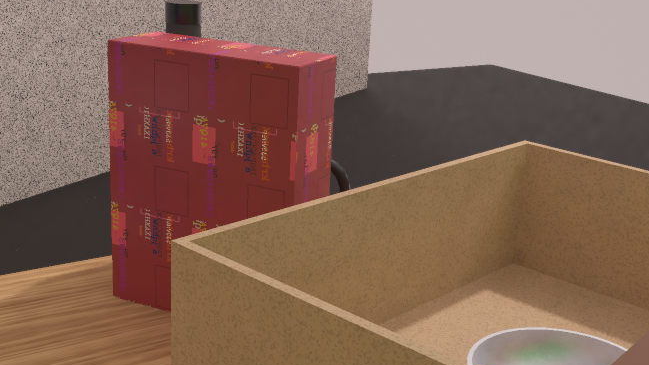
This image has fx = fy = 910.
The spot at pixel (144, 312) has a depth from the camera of 72.4 centimeters.
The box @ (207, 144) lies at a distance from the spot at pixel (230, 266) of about 17.6 centimeters.
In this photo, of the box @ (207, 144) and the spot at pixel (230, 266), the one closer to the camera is the spot at pixel (230, 266).
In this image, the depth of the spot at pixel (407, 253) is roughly 72.1 centimeters.
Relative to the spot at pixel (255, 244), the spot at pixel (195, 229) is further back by 10.3 centimeters.
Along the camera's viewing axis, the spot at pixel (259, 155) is 65.3 centimeters out.
